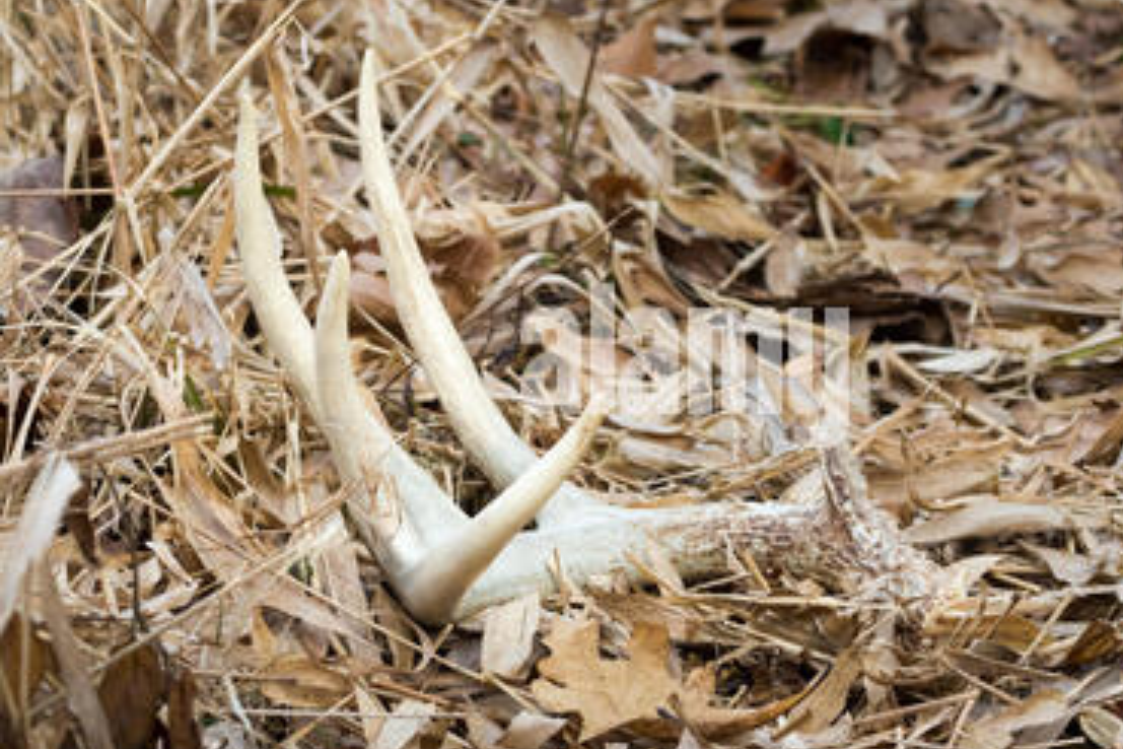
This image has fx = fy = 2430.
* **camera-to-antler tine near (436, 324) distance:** 1165 millimetres
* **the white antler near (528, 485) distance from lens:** 1046 millimetres
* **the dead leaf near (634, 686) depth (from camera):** 1043 millimetres
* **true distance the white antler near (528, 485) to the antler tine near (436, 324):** 149 millimetres
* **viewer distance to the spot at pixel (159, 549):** 1101 millimetres
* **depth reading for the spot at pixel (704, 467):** 1230 millimetres
